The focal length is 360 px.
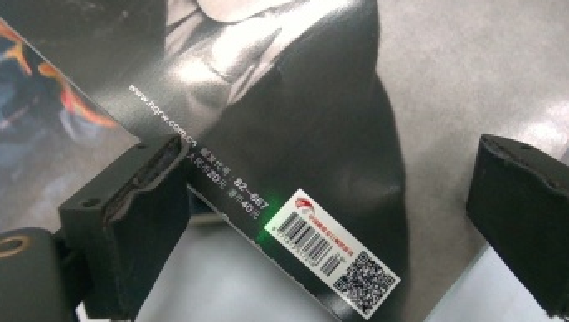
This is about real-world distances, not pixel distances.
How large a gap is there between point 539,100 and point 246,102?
0.262ft

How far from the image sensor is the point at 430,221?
89 millimetres

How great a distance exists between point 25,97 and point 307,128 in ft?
0.25

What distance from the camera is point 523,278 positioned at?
0.07 m

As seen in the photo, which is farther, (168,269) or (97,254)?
(168,269)

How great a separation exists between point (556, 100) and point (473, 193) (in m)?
0.04

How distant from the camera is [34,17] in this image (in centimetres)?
9.4

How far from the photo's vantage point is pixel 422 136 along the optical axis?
9.2 centimetres

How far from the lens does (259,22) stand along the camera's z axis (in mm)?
94

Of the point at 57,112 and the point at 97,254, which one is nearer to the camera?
the point at 97,254

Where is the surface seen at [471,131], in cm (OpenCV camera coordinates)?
(5.0, -0.8, 9.2)

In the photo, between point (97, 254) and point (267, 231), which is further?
point (267, 231)

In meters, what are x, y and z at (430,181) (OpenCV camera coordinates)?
(0.038, 0.005, 0.090)

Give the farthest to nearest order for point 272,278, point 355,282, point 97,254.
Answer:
point 272,278 > point 355,282 > point 97,254

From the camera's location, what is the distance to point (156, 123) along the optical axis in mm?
90

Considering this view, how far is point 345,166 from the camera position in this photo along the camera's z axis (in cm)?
9.0

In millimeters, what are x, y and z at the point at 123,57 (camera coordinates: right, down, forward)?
(-40, -26, 92)

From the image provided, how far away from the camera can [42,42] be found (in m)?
0.09

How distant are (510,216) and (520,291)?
57mm

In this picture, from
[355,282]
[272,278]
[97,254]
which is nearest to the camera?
[97,254]

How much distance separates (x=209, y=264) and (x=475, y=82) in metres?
0.09

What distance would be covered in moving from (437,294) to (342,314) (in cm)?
2.5

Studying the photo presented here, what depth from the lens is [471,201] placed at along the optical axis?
88 mm
